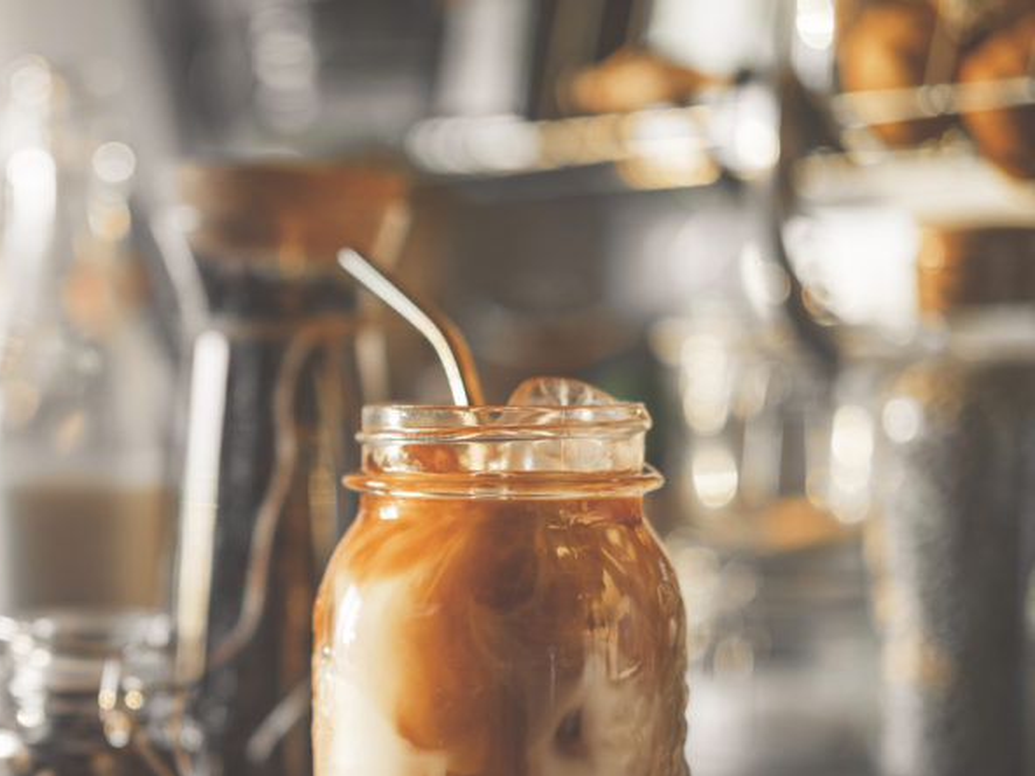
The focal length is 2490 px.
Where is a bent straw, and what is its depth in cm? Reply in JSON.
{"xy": [423, 325], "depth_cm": 57.4}
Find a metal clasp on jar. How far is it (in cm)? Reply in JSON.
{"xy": [133, 729], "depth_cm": 60.1}
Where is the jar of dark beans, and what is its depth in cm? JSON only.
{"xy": [90, 766], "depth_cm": 59.4}
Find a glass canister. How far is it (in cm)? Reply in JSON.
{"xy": [271, 460], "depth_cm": 65.8}
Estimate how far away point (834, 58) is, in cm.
76.4
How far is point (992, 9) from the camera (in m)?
0.741
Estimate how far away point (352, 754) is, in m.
0.531
